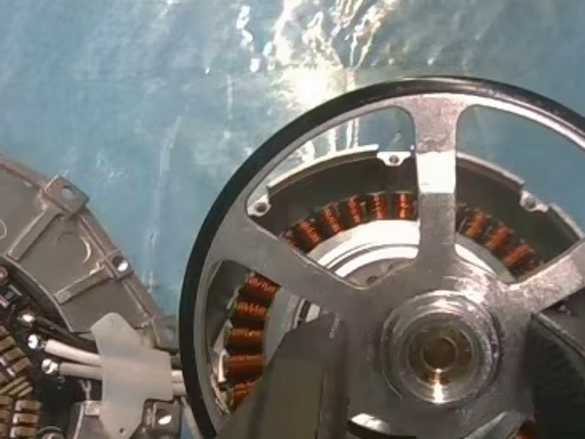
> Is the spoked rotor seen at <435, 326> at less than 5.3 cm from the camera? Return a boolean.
false
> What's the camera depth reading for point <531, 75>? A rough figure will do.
23 cm
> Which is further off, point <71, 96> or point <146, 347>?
point <71, 96>
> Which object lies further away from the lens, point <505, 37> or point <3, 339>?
point <505, 37>
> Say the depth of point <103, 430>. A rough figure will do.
11 cm
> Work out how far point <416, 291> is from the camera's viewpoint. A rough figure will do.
10 cm
